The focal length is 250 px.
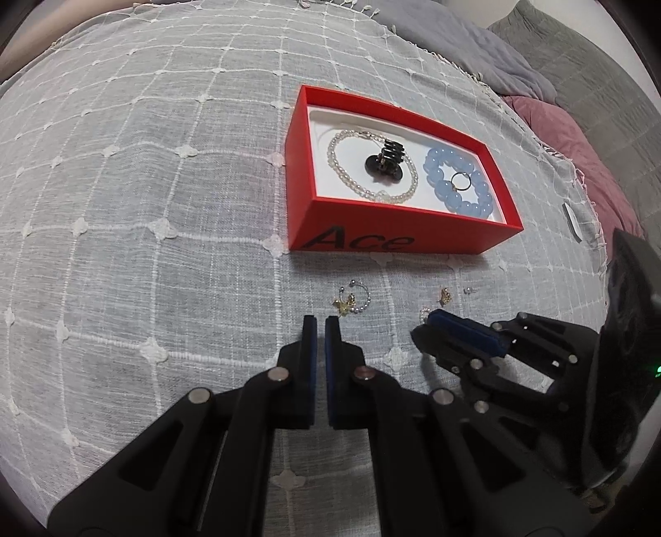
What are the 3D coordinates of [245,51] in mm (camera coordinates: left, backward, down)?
(95, -234, -268)

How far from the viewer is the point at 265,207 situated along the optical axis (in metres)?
0.160

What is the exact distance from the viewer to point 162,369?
10.7cm

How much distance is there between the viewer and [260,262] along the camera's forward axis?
0.478ft

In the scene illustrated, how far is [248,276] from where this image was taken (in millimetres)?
140

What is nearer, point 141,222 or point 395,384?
point 395,384

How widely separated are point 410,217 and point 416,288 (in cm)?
6.4

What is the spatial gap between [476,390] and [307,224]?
12.0cm

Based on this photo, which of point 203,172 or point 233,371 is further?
point 203,172

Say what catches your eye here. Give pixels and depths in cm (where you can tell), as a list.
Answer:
- black hair clip (384,161): 14.1 cm
- bed (165,186): 14.3 cm
- pearl bracelet (351,174)
- gold-and-pearl hoop earring (351,300)

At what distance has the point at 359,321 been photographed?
0.492ft

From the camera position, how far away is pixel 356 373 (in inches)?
3.07

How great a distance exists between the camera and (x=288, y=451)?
108 mm

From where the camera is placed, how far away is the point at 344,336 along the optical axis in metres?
0.144

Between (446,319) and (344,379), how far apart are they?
0.327 ft

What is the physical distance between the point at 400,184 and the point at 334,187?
1.90 inches

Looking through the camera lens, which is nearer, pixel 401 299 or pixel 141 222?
pixel 141 222

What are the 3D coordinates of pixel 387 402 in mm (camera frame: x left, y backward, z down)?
(-20, -64, 42)
